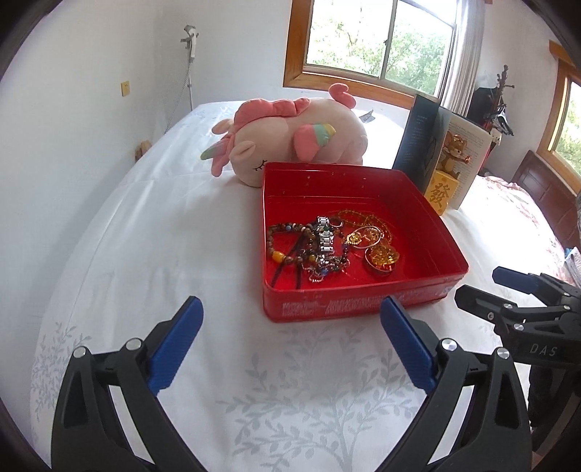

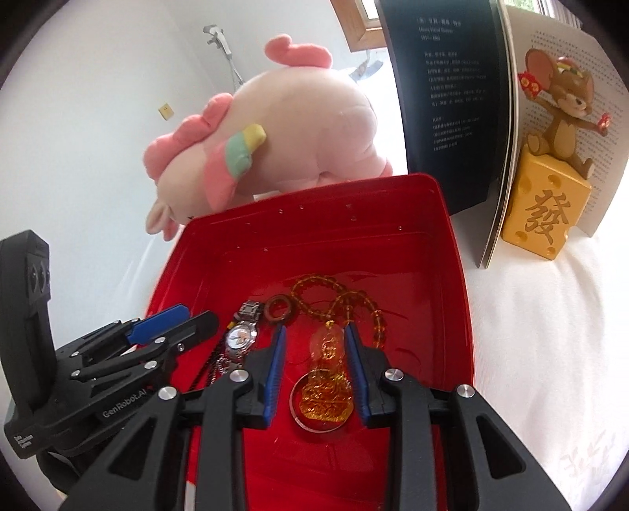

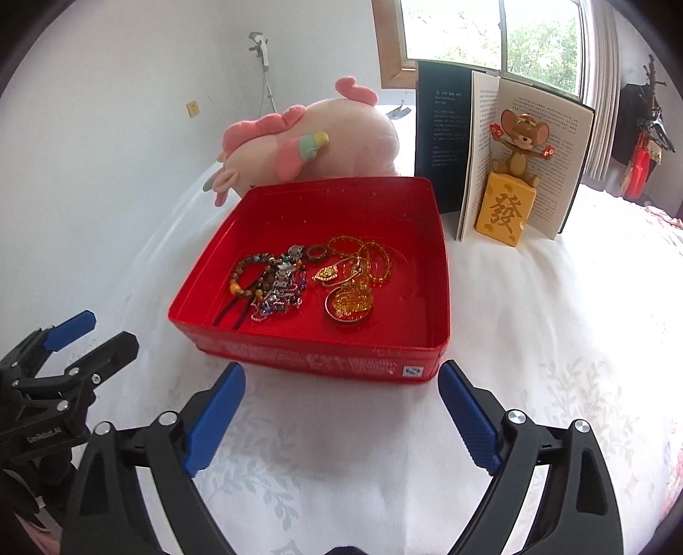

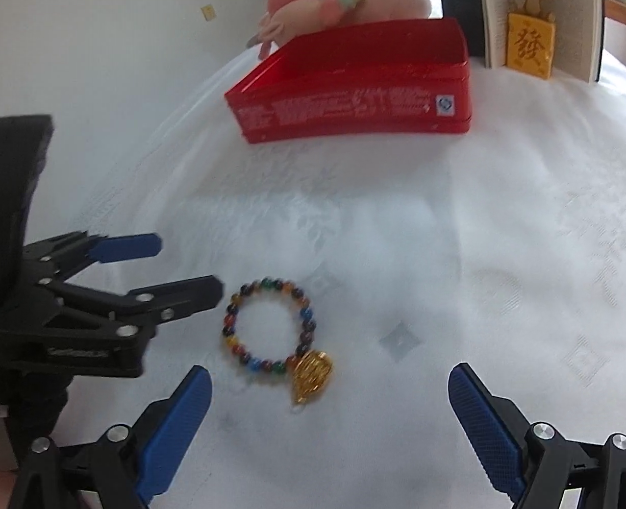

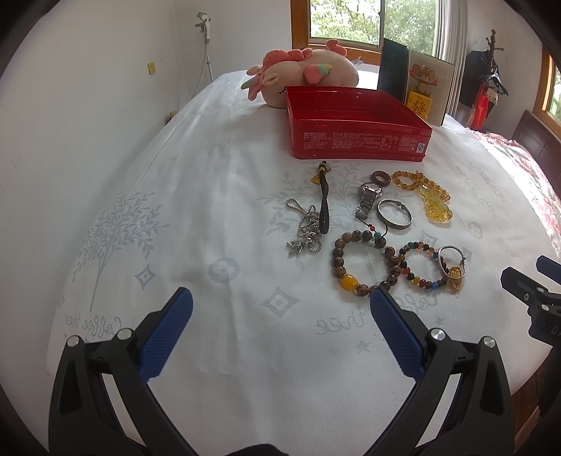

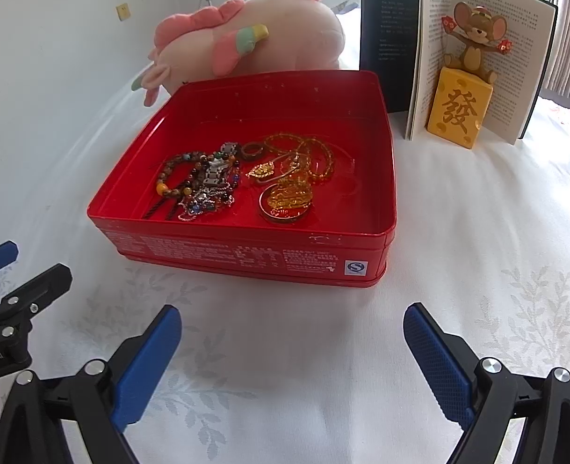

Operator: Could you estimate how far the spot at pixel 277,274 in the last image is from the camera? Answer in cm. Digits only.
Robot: 21.4
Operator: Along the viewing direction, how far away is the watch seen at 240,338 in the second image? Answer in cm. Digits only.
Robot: 19.5
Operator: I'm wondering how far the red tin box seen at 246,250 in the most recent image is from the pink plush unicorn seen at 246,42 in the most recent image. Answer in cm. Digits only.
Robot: 26.4
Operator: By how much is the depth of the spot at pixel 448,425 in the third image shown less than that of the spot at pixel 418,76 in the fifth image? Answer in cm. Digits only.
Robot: 18.8
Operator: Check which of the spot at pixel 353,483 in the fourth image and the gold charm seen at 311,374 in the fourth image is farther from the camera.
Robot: gold charm seen at 311,374 in the fourth image
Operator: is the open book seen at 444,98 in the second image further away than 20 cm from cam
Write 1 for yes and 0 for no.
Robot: 0
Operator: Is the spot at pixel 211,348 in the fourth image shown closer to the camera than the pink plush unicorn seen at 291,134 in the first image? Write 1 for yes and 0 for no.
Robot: 1
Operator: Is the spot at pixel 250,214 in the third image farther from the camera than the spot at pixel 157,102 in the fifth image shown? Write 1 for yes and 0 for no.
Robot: 0
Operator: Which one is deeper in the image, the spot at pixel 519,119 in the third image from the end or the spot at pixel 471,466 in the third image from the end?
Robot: spot at pixel 519,119 in the third image from the end
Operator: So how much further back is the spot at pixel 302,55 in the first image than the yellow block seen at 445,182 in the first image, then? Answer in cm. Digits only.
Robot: 90.8
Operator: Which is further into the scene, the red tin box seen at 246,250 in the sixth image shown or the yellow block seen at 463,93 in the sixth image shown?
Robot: yellow block
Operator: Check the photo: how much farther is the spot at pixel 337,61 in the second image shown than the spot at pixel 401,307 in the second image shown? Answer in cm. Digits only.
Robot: 90.7
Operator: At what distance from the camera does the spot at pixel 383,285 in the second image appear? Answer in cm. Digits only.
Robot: 19.4
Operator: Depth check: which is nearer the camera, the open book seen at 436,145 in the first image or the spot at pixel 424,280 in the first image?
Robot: spot at pixel 424,280 in the first image
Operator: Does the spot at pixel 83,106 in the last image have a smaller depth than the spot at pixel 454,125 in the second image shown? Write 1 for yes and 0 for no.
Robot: 0
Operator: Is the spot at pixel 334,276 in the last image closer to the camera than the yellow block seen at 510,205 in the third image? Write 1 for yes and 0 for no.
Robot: 1
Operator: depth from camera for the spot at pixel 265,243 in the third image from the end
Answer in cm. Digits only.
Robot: 23.5
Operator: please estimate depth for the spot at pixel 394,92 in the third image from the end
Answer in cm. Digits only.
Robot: 24.2
